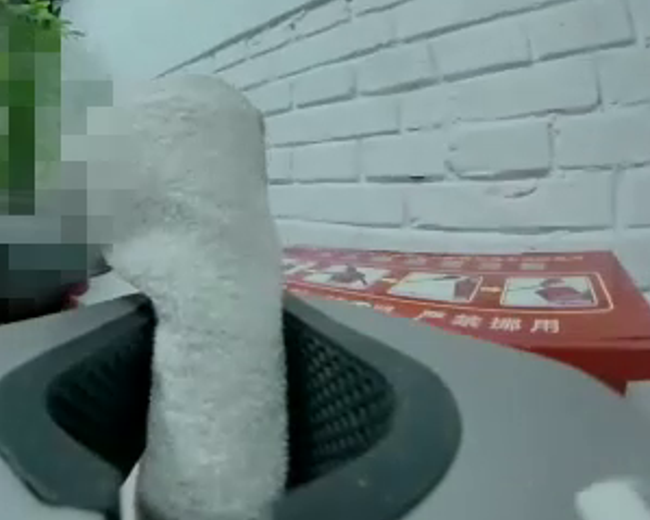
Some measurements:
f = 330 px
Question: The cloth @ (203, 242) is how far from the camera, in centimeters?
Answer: about 7.8 cm

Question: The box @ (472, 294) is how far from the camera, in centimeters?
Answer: about 24.5 cm

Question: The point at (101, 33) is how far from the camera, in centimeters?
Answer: about 95.8 cm

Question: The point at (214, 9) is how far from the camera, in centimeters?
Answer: about 56.9 cm

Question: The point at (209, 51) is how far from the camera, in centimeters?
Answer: about 59.5 cm

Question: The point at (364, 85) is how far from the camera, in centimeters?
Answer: about 43.7 cm

